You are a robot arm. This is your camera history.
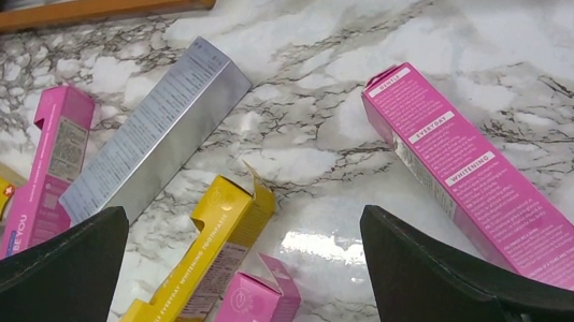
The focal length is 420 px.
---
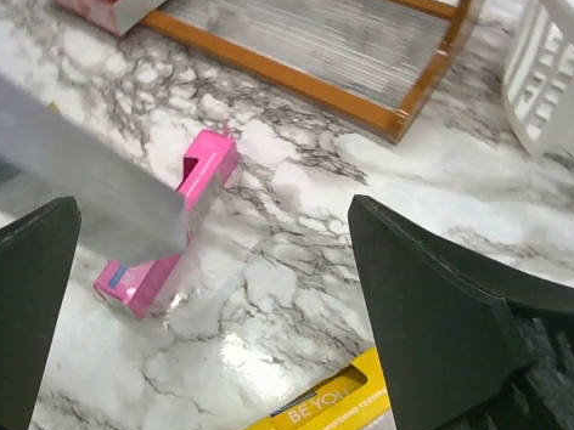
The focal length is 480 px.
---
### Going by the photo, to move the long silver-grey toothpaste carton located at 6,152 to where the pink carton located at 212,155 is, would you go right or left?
Right.

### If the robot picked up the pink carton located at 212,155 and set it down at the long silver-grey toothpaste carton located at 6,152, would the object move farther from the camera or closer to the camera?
Closer.

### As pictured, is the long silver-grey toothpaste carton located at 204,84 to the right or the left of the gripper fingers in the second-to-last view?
Left.

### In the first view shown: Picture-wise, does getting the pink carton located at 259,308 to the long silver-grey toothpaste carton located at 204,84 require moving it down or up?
Up.

